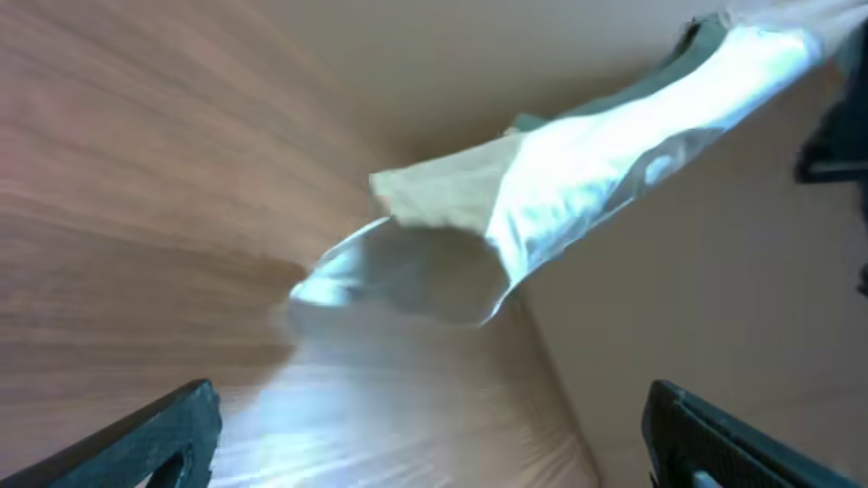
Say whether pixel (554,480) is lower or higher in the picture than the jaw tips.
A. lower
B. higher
A
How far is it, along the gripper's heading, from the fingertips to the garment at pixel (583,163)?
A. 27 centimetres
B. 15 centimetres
B
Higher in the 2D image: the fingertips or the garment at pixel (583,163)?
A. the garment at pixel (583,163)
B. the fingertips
A
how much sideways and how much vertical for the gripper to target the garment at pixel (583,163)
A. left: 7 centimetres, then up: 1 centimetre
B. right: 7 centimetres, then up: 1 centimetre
B
